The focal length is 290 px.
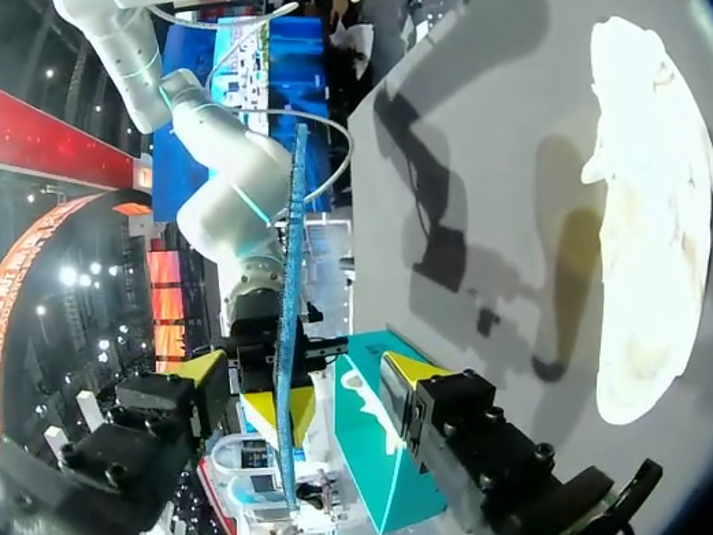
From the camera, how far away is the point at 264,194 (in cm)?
32.9

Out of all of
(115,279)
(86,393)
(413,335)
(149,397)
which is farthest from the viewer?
(115,279)

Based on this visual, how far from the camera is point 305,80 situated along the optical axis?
6.647ft

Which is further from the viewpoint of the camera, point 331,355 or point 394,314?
point 394,314

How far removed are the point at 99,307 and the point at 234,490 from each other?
5.035m

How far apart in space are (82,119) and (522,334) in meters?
7.035

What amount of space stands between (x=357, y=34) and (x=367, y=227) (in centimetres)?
260.2

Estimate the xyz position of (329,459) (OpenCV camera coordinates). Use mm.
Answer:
(-400, 3805, 4810)

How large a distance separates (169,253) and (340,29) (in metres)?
6.072

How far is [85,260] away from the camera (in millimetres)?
3887

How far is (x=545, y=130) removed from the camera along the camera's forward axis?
244 millimetres

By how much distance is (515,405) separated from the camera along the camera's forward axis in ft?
1.024

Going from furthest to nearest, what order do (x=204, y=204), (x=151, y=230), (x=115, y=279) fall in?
(x=151, y=230) → (x=115, y=279) → (x=204, y=204)

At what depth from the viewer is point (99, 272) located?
437.6cm

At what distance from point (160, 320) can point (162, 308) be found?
0.328m

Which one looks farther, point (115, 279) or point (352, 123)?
point (115, 279)

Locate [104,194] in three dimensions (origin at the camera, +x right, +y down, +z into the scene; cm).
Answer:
(-507.8, -142.8, 410.2)

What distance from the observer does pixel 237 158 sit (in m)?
0.318

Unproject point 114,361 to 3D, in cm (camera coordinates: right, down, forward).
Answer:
(-545.6, 234.8, 468.6)

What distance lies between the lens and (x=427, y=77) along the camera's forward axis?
426mm

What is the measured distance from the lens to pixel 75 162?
2924 mm

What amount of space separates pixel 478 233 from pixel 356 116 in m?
0.578

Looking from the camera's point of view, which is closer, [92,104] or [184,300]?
[92,104]
